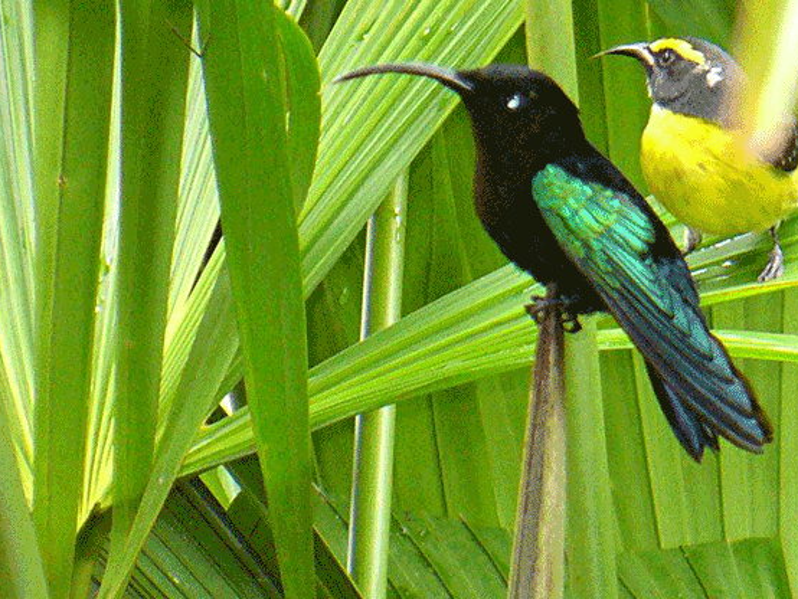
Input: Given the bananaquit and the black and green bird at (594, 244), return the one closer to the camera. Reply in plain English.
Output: The black and green bird, by the look of it.
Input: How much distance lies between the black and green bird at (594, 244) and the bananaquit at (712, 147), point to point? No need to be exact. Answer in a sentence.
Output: They're about 9 cm apart.
